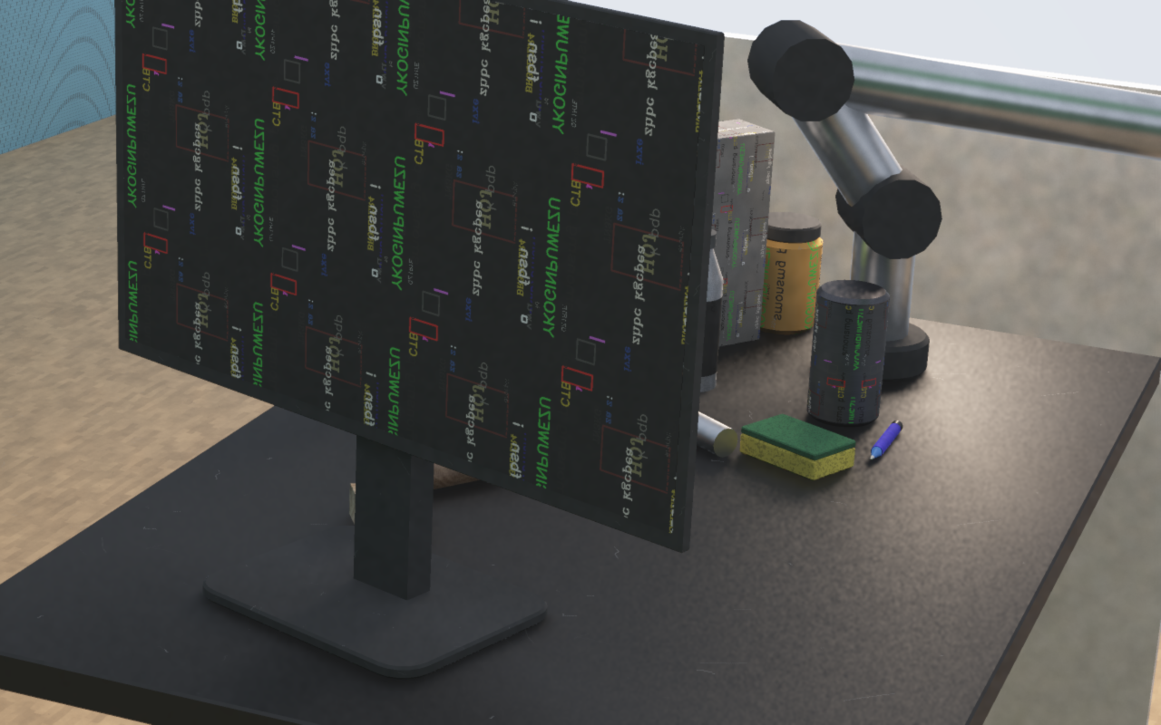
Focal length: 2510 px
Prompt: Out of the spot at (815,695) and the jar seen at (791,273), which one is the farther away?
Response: The jar seen at (791,273)

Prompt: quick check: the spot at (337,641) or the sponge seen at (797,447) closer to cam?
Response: The spot at (337,641)

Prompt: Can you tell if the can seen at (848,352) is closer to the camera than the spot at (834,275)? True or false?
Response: True

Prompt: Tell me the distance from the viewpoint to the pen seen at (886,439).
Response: 7.3 feet

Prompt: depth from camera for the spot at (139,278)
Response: 6.4 feet

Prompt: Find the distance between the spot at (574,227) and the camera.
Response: 5.4 feet

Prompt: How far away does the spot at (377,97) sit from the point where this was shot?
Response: 5.7 feet

